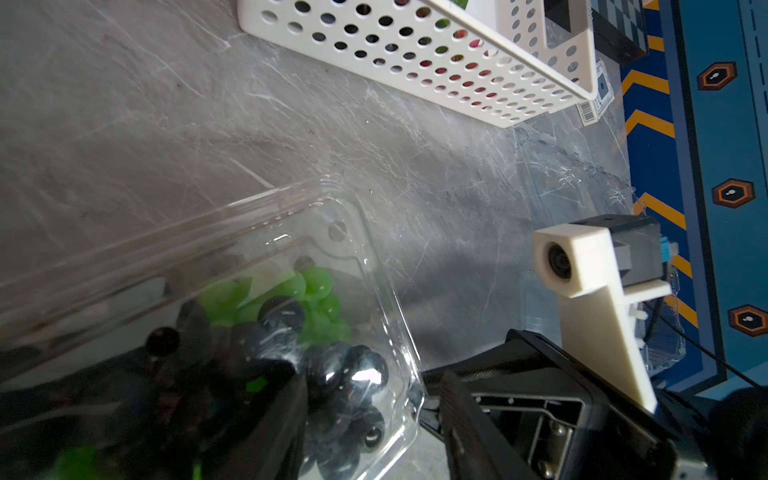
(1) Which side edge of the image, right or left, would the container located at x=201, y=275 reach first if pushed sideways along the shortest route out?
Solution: Left.
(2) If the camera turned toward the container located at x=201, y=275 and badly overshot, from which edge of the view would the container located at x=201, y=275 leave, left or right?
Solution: Right.
